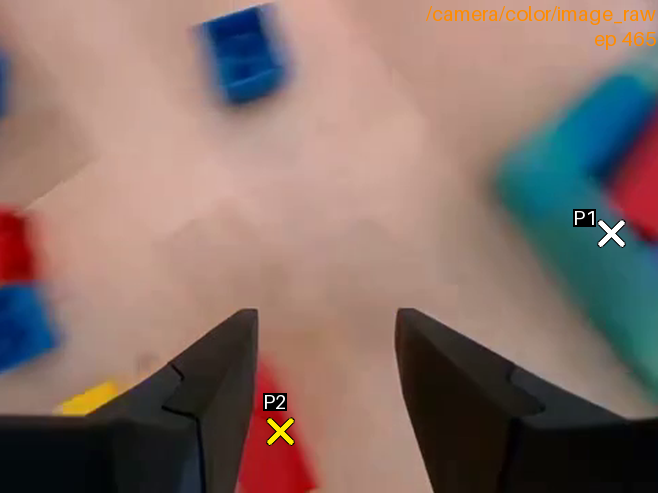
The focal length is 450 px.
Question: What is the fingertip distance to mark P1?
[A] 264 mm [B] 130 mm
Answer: B

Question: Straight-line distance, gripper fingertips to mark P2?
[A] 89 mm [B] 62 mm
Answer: A

